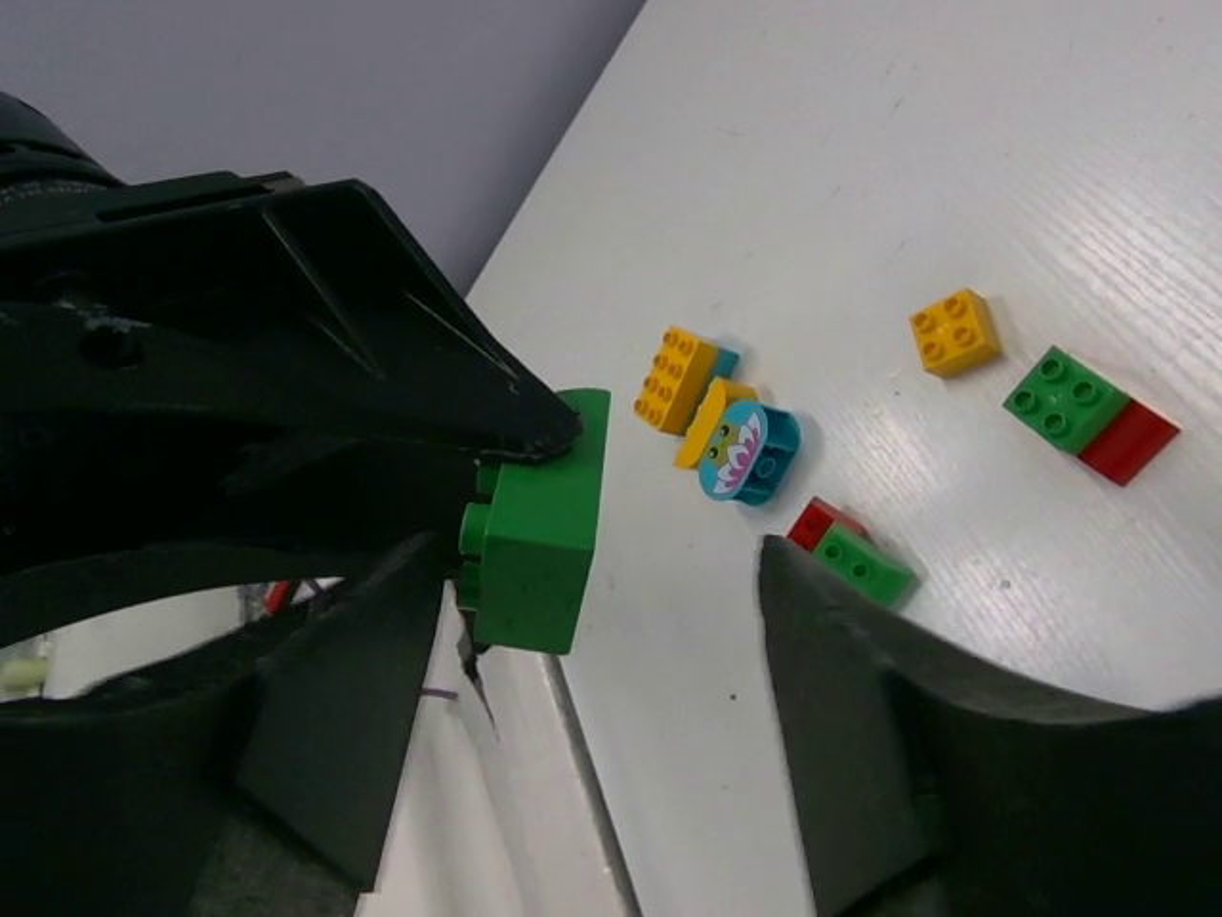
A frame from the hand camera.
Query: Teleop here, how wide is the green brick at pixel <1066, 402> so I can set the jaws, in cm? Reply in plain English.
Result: The breadth of the green brick at pixel <1066, 402> is about 3.6 cm.
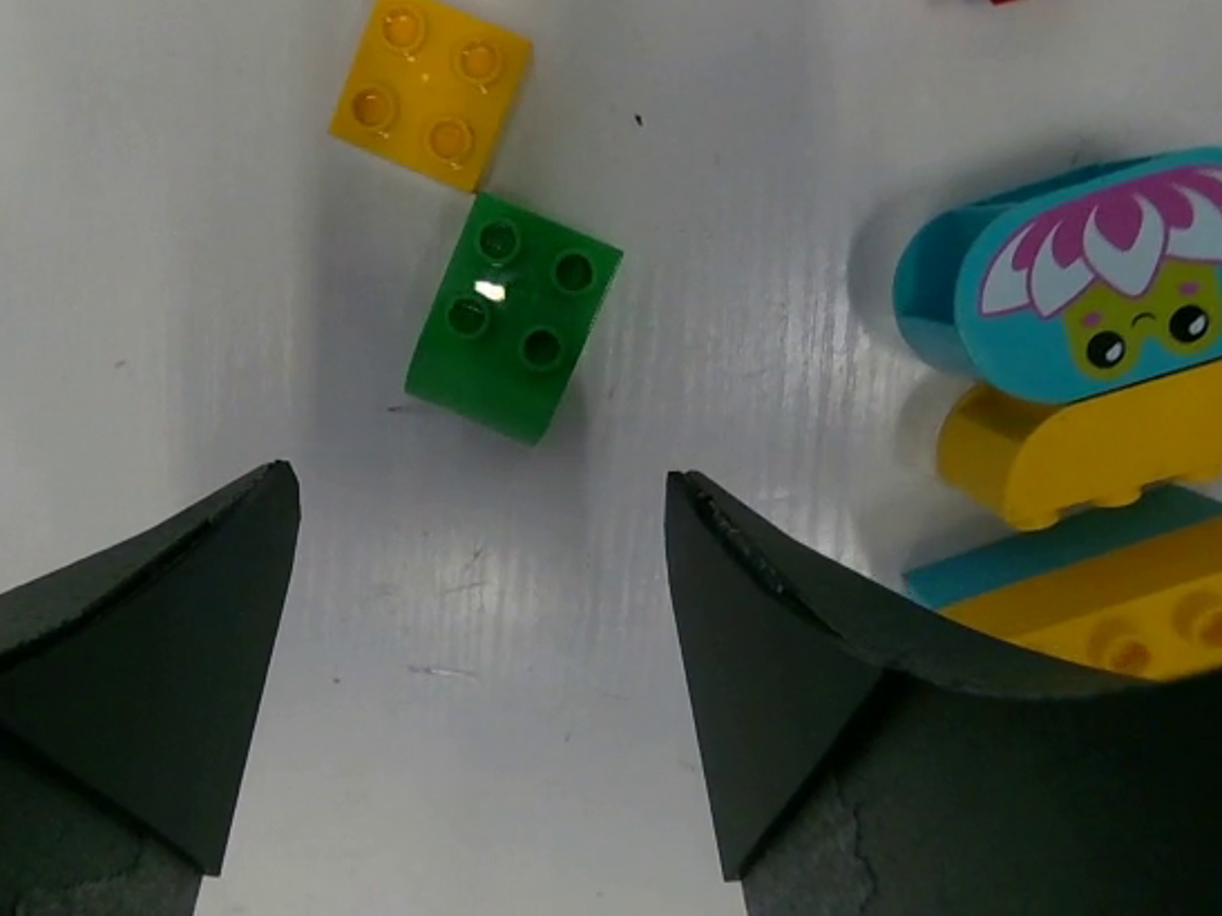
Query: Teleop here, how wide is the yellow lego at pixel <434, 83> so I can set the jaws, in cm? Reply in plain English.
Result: The breadth of the yellow lego at pixel <434, 83> is about 3.1 cm.
